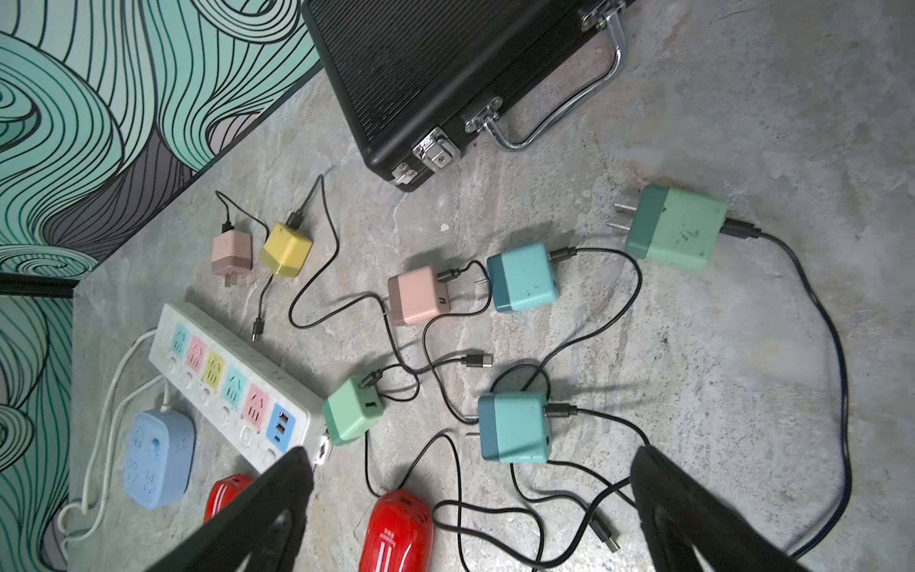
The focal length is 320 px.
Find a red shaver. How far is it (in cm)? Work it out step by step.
Pixel: (395, 536)
Edges: (367, 528), (433, 539)
Apparent size = √((433 − 367)² + (539 − 528)²) = 67 px
Actual size ≈ 5.2 cm
Distance from the camera = focal length × actual size ÷ apparent size = 320 × 5.2 ÷ 67 = 24.8 cm
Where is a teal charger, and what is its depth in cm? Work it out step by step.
Pixel: (514, 428)
Edges: (479, 428), (550, 427)
Apparent size = √((550 − 479)² + (428 − 427)²) = 71 px
Actual size ≈ 4.8 cm
Distance from the camera = focal length × actual size ÷ apparent size = 320 × 4.8 ÷ 71 = 21.6 cm
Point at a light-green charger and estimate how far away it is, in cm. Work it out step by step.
Pixel: (353, 412)
Edges: (333, 392), (367, 430)
Apparent size = √((367 − 333)² + (430 − 392)²) = 51 px
Actual size ≈ 4.4 cm
Distance from the camera = focal length × actual size ÷ apparent size = 320 × 4.4 ÷ 51 = 27.6 cm
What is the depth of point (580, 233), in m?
0.242
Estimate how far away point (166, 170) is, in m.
0.503
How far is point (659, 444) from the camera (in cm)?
20.7
